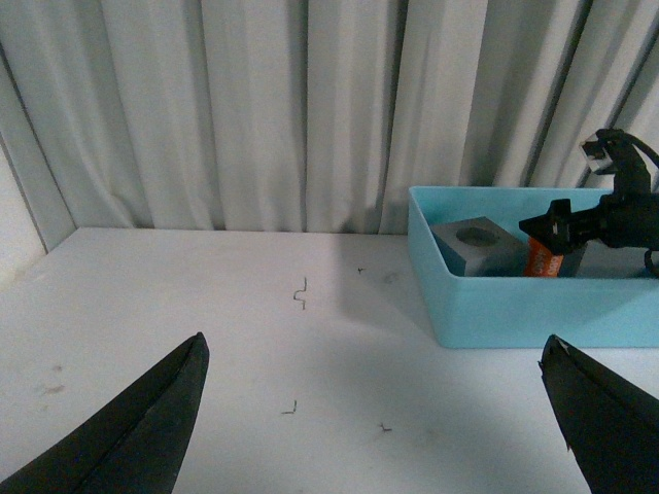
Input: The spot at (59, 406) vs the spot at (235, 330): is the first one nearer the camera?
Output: yep
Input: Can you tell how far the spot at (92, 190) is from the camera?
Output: It's 64.5 cm away.
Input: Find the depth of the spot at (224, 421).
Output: It's 38.3 cm away.
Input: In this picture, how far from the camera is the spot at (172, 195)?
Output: 64.6 cm from the camera.
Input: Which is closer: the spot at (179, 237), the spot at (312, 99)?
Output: The spot at (312, 99) is closer to the camera.
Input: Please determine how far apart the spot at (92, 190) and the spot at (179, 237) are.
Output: Estimated: 15.1 cm.
